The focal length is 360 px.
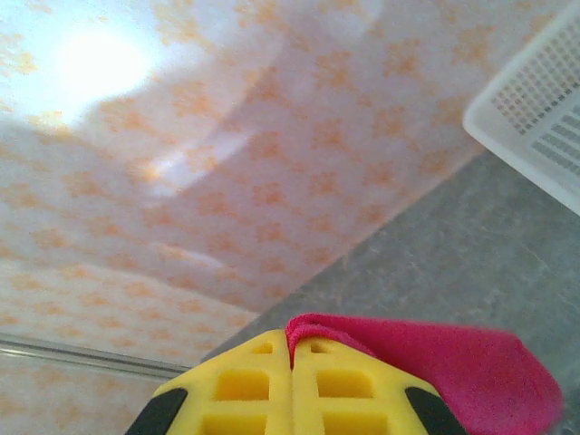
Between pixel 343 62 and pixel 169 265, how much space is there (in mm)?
481

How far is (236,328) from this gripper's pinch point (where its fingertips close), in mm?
834

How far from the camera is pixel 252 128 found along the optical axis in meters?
0.50

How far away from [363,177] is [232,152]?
0.22 metres

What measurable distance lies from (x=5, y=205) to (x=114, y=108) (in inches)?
9.95

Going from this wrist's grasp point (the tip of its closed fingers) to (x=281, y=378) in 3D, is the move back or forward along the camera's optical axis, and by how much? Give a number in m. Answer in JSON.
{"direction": "back", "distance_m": 0.026}

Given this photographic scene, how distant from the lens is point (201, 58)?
0.43m

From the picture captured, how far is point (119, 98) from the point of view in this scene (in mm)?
446

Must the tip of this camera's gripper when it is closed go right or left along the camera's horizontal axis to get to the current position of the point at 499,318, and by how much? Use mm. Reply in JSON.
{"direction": "right", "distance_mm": 265}

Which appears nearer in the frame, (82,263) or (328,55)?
(328,55)

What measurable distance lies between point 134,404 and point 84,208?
576 mm

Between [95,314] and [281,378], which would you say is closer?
[281,378]

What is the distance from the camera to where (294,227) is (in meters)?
0.66

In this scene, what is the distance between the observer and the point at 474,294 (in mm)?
490

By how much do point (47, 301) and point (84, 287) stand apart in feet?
0.29

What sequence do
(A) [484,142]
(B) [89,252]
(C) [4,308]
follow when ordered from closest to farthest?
(A) [484,142] < (B) [89,252] < (C) [4,308]

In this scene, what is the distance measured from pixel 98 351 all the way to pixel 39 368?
0.12 metres

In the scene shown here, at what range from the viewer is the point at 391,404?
0.06 m

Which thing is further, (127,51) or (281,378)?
(127,51)

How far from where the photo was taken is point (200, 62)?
1.412ft

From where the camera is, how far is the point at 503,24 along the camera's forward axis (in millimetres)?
449

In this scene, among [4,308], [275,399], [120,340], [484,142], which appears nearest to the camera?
[275,399]

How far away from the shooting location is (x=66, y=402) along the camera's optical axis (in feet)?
2.56

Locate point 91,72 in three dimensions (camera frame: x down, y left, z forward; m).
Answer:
(-0.170, 0.242, 0.419)

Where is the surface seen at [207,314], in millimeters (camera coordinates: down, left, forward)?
(230, 201, 818)

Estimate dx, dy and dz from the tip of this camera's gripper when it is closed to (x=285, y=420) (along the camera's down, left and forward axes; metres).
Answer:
(-0.003, 0.002, -0.038)

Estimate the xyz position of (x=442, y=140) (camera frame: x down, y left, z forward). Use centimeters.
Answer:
(-11.9, -23.7, 56.2)
